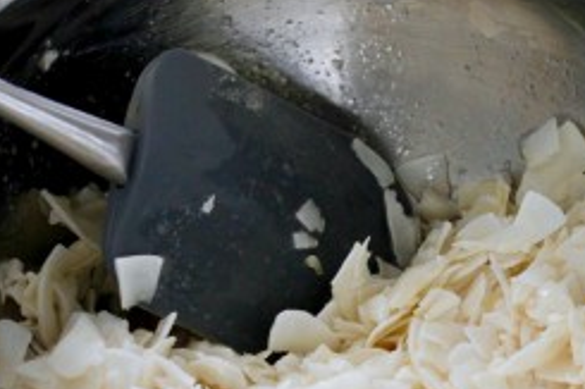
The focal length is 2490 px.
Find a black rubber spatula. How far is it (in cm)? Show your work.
Pixel: (235, 201)
Opposite edges: (139, 77), (321, 304)
Apparent size = sqrt((321 - 139)**2 + (304 - 77)**2) = 291 px
Real size ~ 5.6 cm
Depth = focal length * real size / apparent size = 2490 * 5.6 / 291 = 47.9 cm
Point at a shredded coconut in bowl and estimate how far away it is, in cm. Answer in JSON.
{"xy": [385, 356], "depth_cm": 46.8}
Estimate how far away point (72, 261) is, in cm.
48.7
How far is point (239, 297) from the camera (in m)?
0.48
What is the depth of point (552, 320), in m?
0.46
